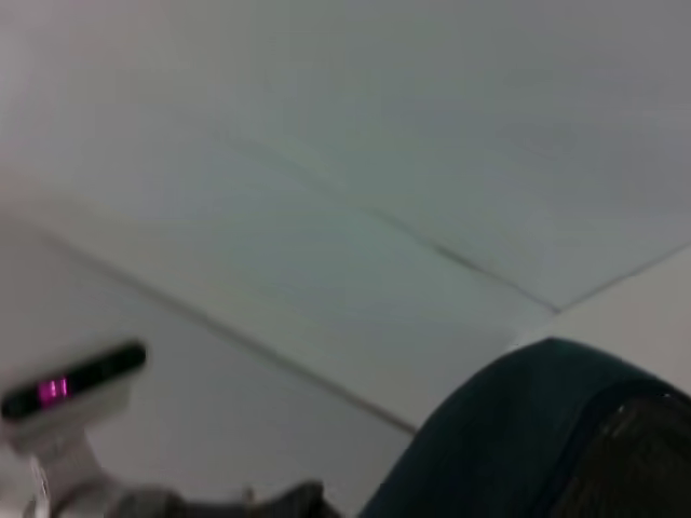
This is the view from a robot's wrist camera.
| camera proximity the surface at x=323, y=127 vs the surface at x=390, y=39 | The surface at x=390, y=39. |
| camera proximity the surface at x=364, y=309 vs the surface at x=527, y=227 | The surface at x=527, y=227. |
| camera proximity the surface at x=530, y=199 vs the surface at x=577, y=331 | The surface at x=530, y=199. |
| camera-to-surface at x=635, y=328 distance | 59 cm. |
